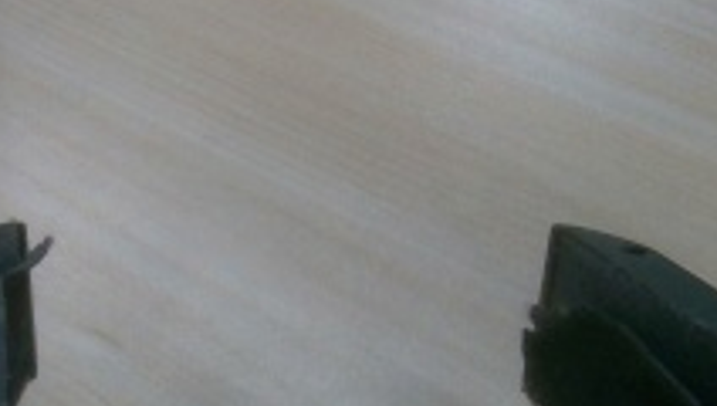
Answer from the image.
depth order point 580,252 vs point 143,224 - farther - Point 143,224.
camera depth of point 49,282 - 134 mm.
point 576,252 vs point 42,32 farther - Point 42,32.
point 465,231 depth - 151 mm.
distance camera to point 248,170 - 152 mm.
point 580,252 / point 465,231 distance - 59 mm.
